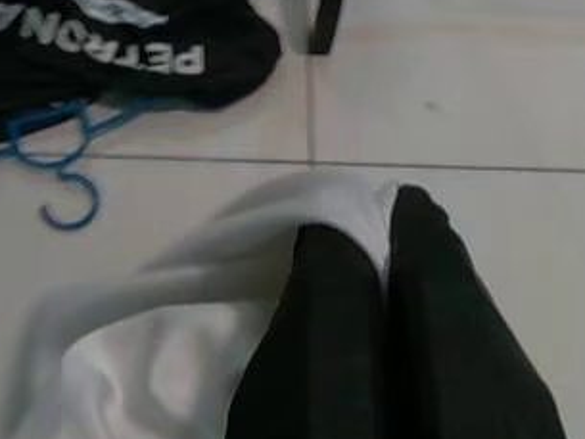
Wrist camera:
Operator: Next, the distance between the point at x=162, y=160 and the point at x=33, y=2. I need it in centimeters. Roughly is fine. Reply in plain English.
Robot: ~19 centimetres
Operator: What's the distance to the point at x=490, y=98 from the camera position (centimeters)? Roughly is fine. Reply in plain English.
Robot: 83 centimetres or so.
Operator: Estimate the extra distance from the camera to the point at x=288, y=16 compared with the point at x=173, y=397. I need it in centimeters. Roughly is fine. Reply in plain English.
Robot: About 71 centimetres further away.
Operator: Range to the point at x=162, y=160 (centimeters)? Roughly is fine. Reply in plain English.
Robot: It's 75 centimetres away.
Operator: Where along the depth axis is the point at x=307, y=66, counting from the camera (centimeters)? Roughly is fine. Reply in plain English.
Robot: About 81 centimetres.
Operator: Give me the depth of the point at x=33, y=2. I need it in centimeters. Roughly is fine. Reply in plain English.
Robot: That's 73 centimetres.
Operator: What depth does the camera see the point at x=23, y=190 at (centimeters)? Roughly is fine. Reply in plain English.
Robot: 72 centimetres.
